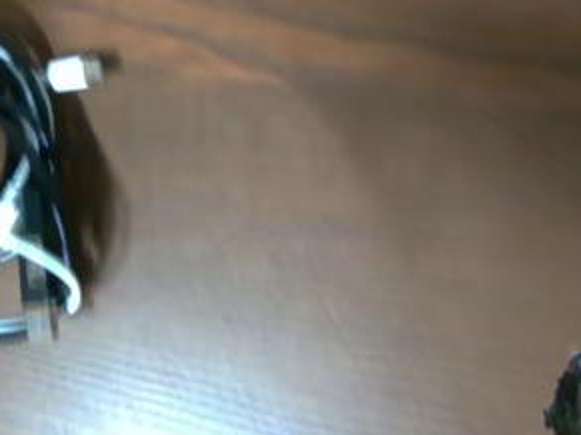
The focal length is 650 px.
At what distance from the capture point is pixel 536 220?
23.1 cm

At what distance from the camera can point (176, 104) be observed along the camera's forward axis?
0.245 metres

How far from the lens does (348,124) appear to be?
0.238m

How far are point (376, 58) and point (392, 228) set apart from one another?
6.2cm

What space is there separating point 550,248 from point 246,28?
133 mm

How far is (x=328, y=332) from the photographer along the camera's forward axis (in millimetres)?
237

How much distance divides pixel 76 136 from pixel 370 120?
11.3cm

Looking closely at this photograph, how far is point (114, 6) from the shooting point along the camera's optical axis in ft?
0.815

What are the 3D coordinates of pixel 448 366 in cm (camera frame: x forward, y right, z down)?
(23.3, 5.3, 5.1)

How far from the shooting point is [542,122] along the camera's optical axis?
0.760 feet

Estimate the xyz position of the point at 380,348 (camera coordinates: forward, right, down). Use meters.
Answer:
(0.235, 0.031, 0.046)

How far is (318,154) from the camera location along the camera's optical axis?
0.239 metres

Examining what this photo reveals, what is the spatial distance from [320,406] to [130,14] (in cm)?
16.5

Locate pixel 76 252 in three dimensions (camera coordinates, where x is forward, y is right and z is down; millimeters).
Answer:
(248, -84, 14)

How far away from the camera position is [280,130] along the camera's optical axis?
241 millimetres

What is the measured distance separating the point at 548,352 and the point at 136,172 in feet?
0.521

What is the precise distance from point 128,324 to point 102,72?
0.099 metres

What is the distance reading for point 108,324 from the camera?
0.245 metres
